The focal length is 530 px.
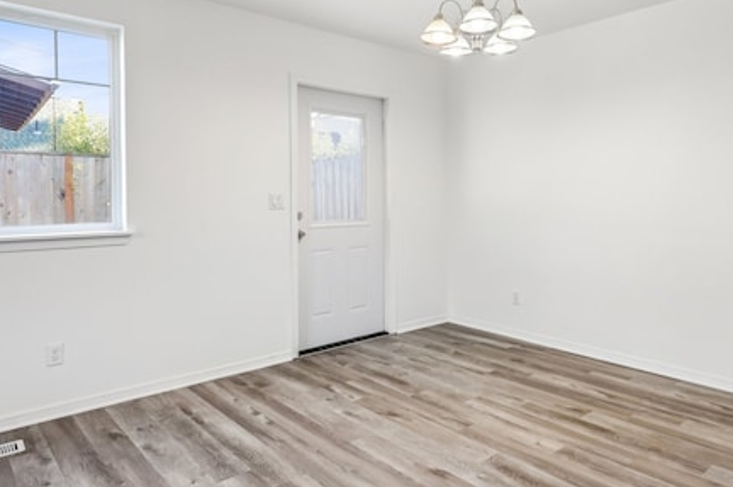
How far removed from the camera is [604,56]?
381cm

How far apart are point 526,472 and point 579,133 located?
8.58 feet

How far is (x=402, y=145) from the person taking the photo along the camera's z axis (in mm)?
4771

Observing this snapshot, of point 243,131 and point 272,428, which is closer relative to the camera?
point 272,428

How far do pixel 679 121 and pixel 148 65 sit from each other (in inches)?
137

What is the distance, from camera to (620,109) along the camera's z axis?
148 inches

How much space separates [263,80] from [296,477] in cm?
265

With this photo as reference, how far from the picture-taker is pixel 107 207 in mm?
3374

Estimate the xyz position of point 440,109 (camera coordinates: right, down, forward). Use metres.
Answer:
(0.72, -1.30, 5.02)

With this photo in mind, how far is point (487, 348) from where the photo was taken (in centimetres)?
436

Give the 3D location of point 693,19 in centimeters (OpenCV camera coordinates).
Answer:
(216, -148, 331)

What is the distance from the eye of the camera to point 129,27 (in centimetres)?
323

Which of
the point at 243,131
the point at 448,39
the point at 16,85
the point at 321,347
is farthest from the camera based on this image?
the point at 321,347

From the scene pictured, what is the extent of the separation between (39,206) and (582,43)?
3862mm

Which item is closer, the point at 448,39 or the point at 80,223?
the point at 448,39

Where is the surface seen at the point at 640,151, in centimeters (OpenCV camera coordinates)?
(196, -66, 368)

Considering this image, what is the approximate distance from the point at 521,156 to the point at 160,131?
2.83 meters

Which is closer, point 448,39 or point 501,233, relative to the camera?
point 448,39

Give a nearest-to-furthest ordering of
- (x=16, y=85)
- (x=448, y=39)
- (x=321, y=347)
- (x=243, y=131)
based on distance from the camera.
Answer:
(x=448, y=39)
(x=16, y=85)
(x=243, y=131)
(x=321, y=347)

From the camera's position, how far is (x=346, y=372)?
3.87m

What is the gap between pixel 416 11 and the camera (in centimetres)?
365

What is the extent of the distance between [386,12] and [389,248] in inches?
79.3

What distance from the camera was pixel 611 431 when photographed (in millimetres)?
2854
